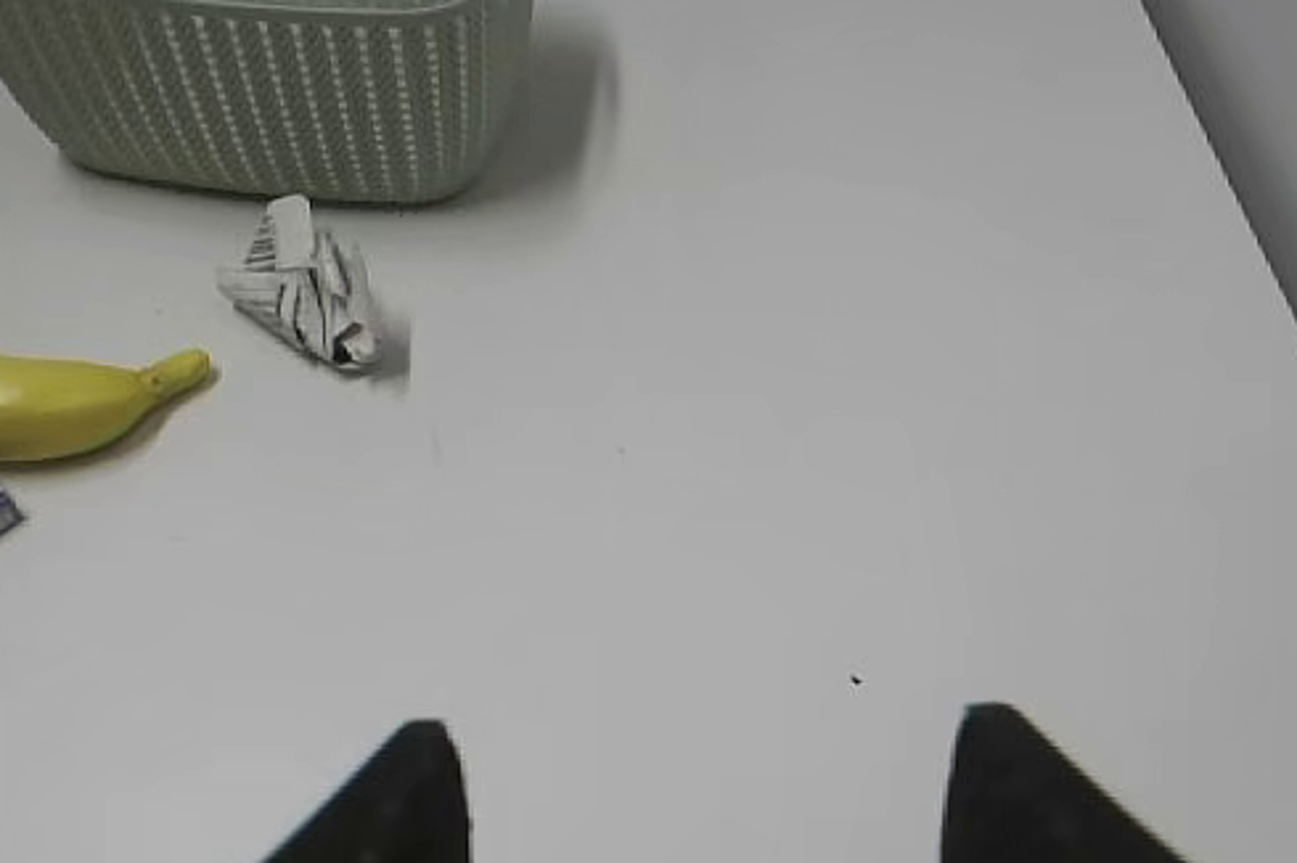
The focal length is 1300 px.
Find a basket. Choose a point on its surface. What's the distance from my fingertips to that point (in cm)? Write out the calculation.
Where the fingertips would meet: pixel (714, 817), depth ≈ 12.1 cm
Basket: pixel (247, 78), depth ≈ 45.2 cm
Forward = object depth − fingertip depth = 45.2 − 12.1 = 33.1 cm
Right of the fingertips ≈ -16.4 cm
Down from the fingertips ≈ -18.7 cm
Total distance = √(forward² + right² + down²) = √(33.1² + (-16.4)² + (-18.7)²) = 41.4 cm
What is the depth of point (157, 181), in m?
0.511
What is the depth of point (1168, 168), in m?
0.540
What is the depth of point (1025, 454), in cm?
43.9
